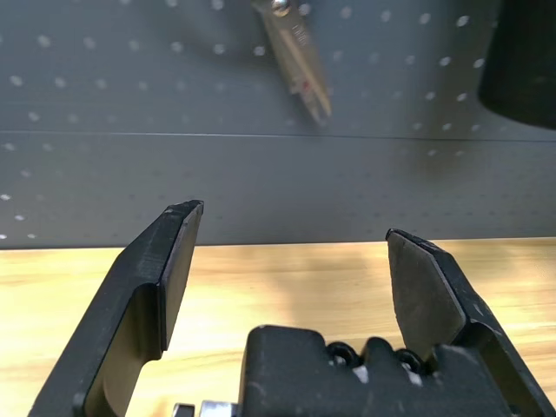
Along the camera's viewing axis, the spot at 348,106 is 0.241 metres out.
Going straight from the spot at 530,182 to the spot at 284,110 covers 0.253 metres.
The camera is separated from the spot at 219,365 by 0.258 metres.
Seen from the camera, the spot at 268,224 lies at a depth of 0.324 metres.
